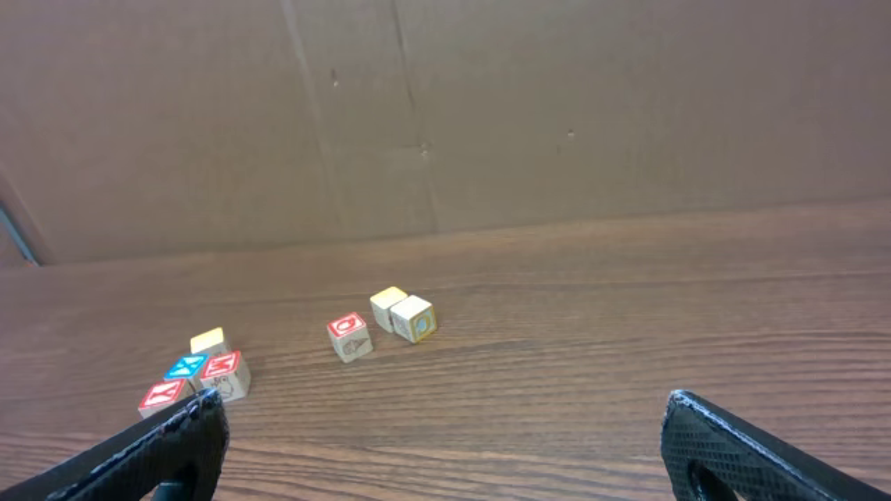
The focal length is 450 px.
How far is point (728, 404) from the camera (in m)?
0.304
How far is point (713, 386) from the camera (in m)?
0.321
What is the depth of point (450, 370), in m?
0.386
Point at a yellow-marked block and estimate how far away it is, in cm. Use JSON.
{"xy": [209, 343], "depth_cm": 43.6}
